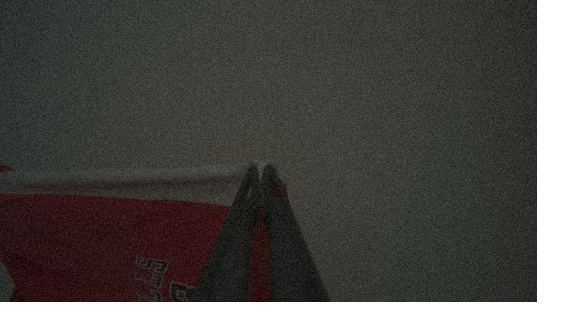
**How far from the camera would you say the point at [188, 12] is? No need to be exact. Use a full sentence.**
The estimated depth of the point at [188, 12] from the camera is 21 cm.

